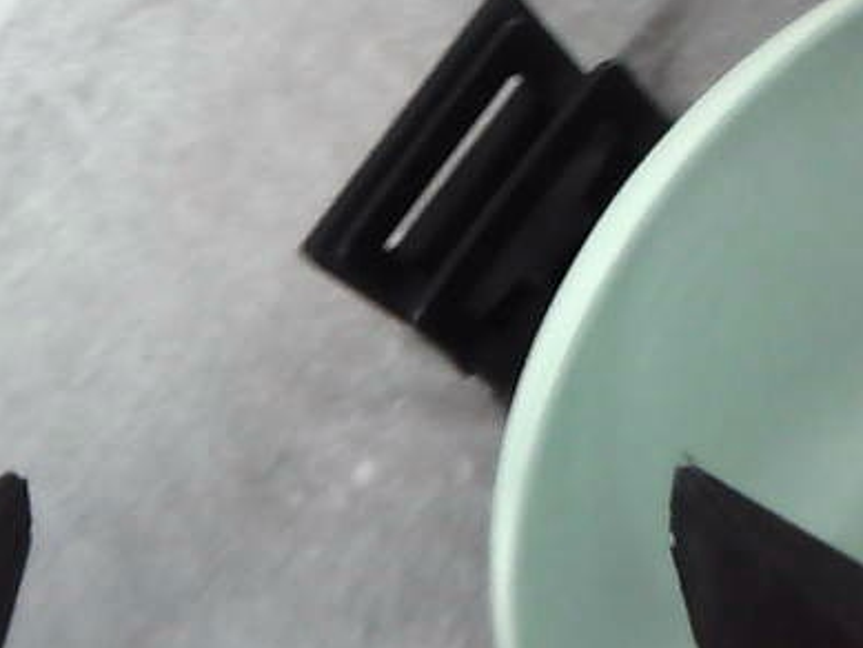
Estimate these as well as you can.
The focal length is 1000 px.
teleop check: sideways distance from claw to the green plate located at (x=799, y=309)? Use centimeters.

About 8.6 cm right, I think.

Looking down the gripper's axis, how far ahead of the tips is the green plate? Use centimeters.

7.3 cm along the approach axis.

